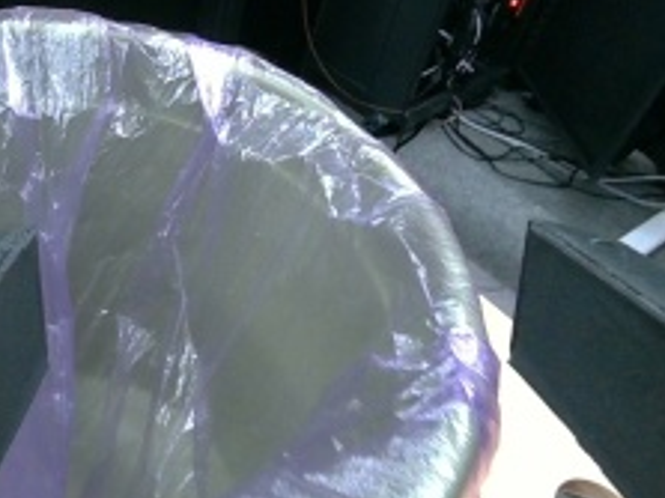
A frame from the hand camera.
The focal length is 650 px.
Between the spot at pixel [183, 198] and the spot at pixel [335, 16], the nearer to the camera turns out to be the spot at pixel [183, 198].
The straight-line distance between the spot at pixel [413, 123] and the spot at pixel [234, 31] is 0.57 m.
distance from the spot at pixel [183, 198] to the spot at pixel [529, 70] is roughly 1.93 m
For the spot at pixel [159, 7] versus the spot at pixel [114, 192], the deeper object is the spot at pixel [159, 7].
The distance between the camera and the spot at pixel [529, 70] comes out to 1.99 m.
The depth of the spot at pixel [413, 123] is 1.83 m.
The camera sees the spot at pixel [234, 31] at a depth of 1.53 m.
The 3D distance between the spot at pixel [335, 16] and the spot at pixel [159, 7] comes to 0.45 m.
